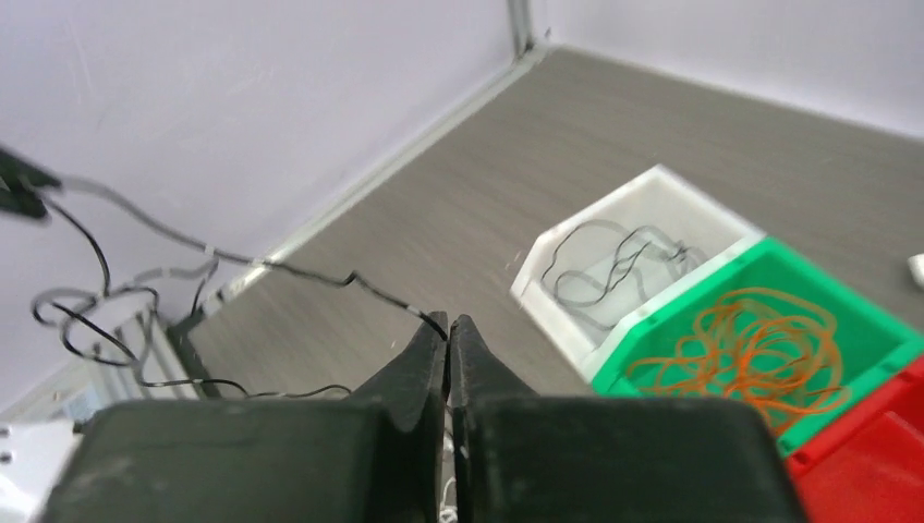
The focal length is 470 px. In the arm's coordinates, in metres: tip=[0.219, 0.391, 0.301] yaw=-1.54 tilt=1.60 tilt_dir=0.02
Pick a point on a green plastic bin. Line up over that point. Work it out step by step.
Green plastic bin: pixel (880, 343)
Where the gripper would land: below the picture
Offset right in the picture: about 0.251 m
Offset up in the picture: about 0.085 m
Picture right, in the arm's axes = (cos(yaw), sin(yaw)) = (cos(-1.54), sin(-1.54)) = (0.031, -1.000)
Picture up, in the arm's axes = (-sin(yaw), cos(yaw)) = (1.000, 0.031)
Move = offset right * picture right + offset up * picture up = 0.251 * (0.031, -1.000) + 0.085 * (1.000, 0.031) = (0.093, -0.248) m
Target = tip + move = (0.219, 0.391) + (0.093, -0.248) = (0.312, 0.143) m
Distance to move = sqrt(0.093^2 + (-0.248)^2) = 0.265 m
Already lined up (within 0.02 m)? 0.265 >= 0.02, so no
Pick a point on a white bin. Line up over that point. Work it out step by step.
White bin: pixel (659, 202)
Where the gripper would land: below the picture
Offset right in the picture: about 0.154 m
Offset up in the picture: about 0.261 m
Picture right, in the arm's axes = (cos(yaw), sin(yaw)) = (cos(-1.54), sin(-1.54)) = (0.031, -1.000)
Picture up, in the arm's axes = (-sin(yaw), cos(yaw)) = (1.000, 0.031)
Move = offset right * picture right + offset up * picture up = 0.154 * (0.031, -1.000) + 0.261 * (1.000, 0.031) = (0.266, -0.146) m
Target = tip + move = (0.219, 0.391) + (0.266, -0.146) = (0.485, 0.245) m
Distance to move = sqrt(0.266^2 + (-0.146)^2) = 0.303 m
Already lined up (within 0.02 m)? 0.303 >= 0.02, so no
